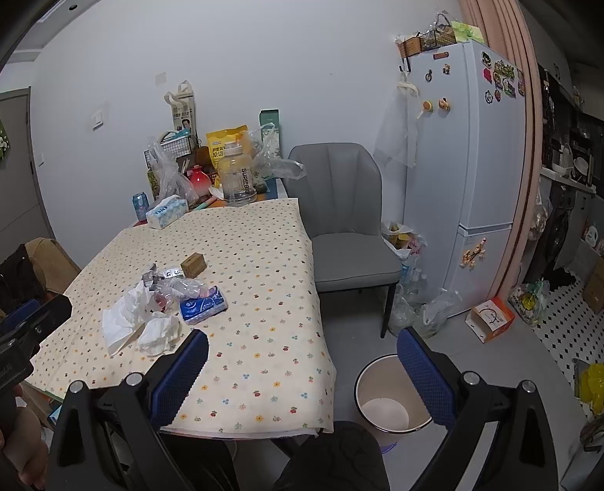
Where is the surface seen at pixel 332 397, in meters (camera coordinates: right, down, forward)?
(0.037, 0.184, 0.247)

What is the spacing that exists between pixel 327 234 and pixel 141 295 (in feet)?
3.347

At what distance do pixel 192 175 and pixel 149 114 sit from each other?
55.7 centimetres

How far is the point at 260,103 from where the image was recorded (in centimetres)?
104.8

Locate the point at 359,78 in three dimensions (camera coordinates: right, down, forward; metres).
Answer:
(0.308, -0.905, 1.023)

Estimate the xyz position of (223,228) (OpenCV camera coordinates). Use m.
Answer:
(-0.223, -0.051, 0.648)

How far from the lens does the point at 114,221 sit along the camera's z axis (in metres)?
1.189

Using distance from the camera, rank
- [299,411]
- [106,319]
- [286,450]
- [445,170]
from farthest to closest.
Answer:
[445,170] → [286,450] → [106,319] → [299,411]

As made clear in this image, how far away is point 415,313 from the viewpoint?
1.028 metres

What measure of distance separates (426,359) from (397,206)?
1454mm

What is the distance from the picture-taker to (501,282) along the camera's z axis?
106.3 centimetres

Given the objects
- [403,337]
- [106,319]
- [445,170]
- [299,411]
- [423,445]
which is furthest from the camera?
[445,170]

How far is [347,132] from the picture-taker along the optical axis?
3.832 feet

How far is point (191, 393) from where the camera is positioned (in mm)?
223

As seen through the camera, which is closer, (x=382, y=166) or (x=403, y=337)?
(x=403, y=337)

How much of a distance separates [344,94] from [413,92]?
0.365 metres

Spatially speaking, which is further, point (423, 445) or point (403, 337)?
point (423, 445)

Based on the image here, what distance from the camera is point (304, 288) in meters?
0.396

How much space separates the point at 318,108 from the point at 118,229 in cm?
141.6

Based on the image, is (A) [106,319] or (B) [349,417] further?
(B) [349,417]

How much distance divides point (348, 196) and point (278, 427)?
1.108 m

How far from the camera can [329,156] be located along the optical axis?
3.801ft

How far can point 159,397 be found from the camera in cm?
5.7
